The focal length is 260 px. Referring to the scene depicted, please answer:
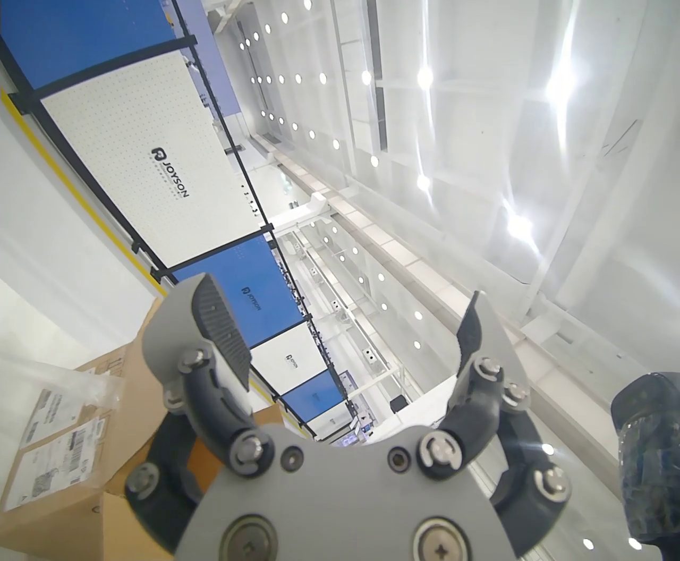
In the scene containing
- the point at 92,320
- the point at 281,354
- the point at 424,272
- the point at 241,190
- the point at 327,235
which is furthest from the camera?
the point at 327,235

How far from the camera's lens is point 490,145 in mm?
6065

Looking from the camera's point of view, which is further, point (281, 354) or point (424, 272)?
point (424, 272)

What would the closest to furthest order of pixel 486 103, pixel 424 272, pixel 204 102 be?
pixel 204 102 → pixel 486 103 → pixel 424 272

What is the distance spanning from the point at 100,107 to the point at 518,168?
23.673 feet

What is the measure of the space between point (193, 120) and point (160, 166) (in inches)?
17.46

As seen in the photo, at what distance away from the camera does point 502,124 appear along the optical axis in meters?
5.572

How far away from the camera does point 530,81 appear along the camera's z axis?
462.5 centimetres

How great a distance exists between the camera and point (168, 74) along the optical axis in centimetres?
163.6

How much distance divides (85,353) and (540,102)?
708.2 centimetres

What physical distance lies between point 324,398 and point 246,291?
134.34 inches

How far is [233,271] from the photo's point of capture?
2.738 metres

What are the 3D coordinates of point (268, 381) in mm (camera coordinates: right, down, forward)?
(-1282, 1654, 4120)

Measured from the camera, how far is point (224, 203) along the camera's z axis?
230.3 cm

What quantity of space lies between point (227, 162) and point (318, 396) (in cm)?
456.2

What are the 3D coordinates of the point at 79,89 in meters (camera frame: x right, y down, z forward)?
(-1.737, -1.245, 1.463)

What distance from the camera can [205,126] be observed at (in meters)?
1.906

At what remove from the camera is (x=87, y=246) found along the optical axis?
1590mm

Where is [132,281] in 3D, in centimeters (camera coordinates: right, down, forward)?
(-169.8, 0.7, 193.7)

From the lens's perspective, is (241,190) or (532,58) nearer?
(241,190)

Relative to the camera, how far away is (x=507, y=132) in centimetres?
555.1

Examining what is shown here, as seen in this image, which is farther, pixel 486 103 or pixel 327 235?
pixel 327 235

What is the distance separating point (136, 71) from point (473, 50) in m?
6.735
